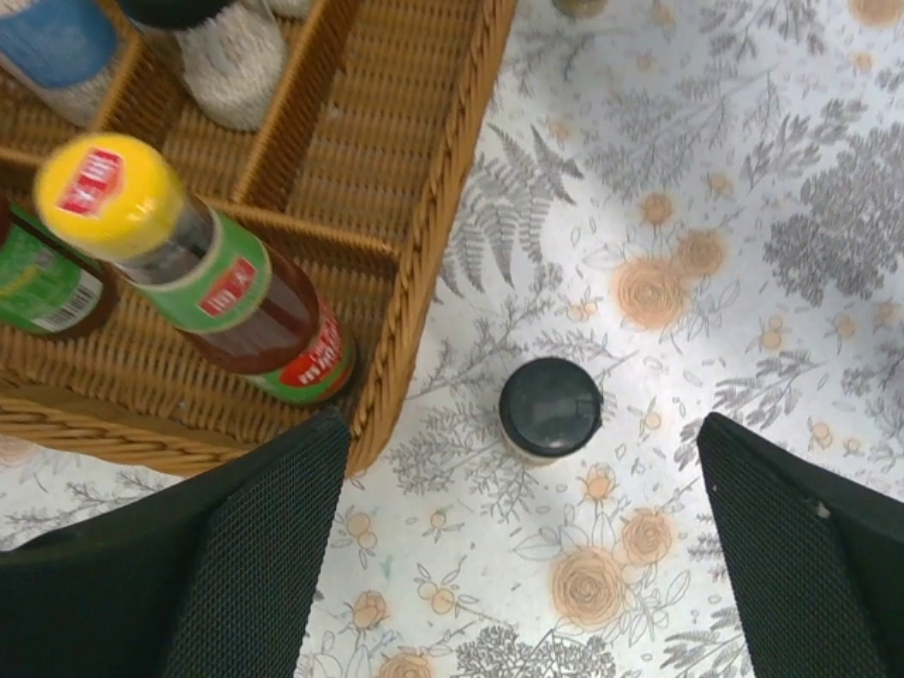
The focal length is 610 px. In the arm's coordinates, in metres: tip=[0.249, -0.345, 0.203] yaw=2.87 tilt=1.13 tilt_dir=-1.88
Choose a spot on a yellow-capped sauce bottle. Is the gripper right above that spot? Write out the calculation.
Yellow-capped sauce bottle: pixel (225, 288)
Going straight down, the gripper lands at: (506, 468)
Offset right in the picture ~ -0.096 m
Offset up in the picture ~ 0.049 m
Picture right, in the arm's axes = (cos(yaw), sin(yaw)) = (cos(2.87), sin(2.87)) = (-0.963, 0.268)
Picture up, in the arm's axes = (-sin(yaw), cos(yaw)) = (-0.268, -0.963)
Move = offset right * picture right + offset up * picture up = -0.096 * (-0.963, 0.268) + 0.049 * (-0.268, -0.963) = (0.079, -0.073) m
New position = tip + move = (0.249, -0.345) + (0.079, -0.073) = (0.328, -0.418) m
Length of the move = sqrt(0.079**2 + (-0.073)**2) = 0.108 m
Lined up (within 0.02 m)? 0.108 >= 0.02, so no
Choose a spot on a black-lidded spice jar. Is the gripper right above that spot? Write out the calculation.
Black-lidded spice jar: pixel (550, 403)
Going straight down, the gripper lands at: (506, 468)
Offset right in the picture ~ 0.015 m
Offset up in the picture ~ 0.020 m
Picture right, in the arm's axes = (cos(yaw), sin(yaw)) = (cos(2.87), sin(2.87)) = (-0.963, 0.268)
Picture up, in the arm's axes = (-sin(yaw), cos(yaw)) = (-0.268, -0.963)
Move = offset right * picture right + offset up * picture up = 0.015 * (-0.963, 0.268) + 0.020 * (-0.268, -0.963) = (-0.020, -0.015) m
New position = tip + move = (0.249, -0.345) + (-0.020, -0.015) = (0.229, -0.360) m
Length of the move = sqrt((-0.020)**2 + (-0.015)**2) = 0.025 m
Lined up (within 0.02 m)? 0.025 >= 0.02, so no
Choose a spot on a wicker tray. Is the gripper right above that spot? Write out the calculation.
Wicker tray: pixel (338, 182)
Going straight down, the gripper lands at: (506, 468)
Offset right in the picture ~ -0.105 m
Offset up in the picture ~ 0.171 m
Picture right, in the arm's axes = (cos(yaw), sin(yaw)) = (cos(2.87), sin(2.87)) = (-0.963, 0.268)
Picture up, in the arm's axes = (-sin(yaw), cos(yaw)) = (-0.268, -0.963)
Move = offset right * picture right + offset up * picture up = -0.105 * (-0.963, 0.268) + 0.171 * (-0.268, -0.963) = (0.055, -0.193) m
New position = tip + move = (0.249, -0.345) + (0.055, -0.193) = (0.304, -0.538) m
Length of the move = sqrt(0.055**2 + (-0.193)**2) = 0.201 m
Lined up (within 0.02 m)? 0.201 >= 0.02, so no
